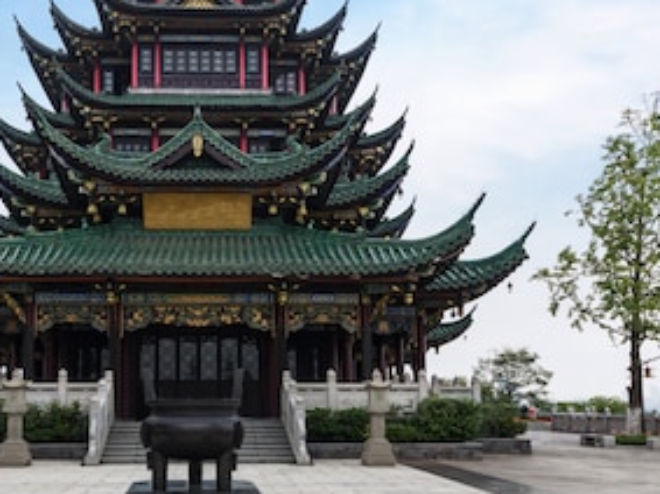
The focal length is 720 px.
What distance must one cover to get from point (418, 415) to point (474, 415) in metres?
1.51

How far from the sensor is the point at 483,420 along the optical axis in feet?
71.4

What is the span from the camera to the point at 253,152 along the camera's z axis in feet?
83.8

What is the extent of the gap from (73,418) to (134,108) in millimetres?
11000

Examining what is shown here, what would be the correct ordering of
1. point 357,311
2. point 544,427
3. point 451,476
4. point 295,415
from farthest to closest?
point 544,427 > point 357,311 > point 295,415 > point 451,476

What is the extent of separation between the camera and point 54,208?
2262 cm

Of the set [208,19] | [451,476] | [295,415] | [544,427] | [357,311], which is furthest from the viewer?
[544,427]

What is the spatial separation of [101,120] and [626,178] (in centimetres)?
2043

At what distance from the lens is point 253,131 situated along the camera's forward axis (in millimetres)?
25568

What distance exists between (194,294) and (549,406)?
30.7 meters

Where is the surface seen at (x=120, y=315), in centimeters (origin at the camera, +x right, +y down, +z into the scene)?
(-605, 198, 2018)

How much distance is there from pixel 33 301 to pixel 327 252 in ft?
28.3

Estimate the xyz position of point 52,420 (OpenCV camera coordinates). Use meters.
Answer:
(-7.04, 4.43, 17.40)

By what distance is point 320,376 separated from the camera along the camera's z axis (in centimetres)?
2342

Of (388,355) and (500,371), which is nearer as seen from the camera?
(388,355)

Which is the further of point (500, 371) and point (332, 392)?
point (500, 371)

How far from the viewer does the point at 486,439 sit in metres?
23.2

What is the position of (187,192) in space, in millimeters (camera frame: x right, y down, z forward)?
(-4349, -1676, 21719)

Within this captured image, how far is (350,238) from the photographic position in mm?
22527

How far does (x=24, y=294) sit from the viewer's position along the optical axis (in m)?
19.6

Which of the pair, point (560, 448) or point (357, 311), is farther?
point (560, 448)

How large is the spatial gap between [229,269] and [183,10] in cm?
1066

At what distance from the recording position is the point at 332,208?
78.4 feet
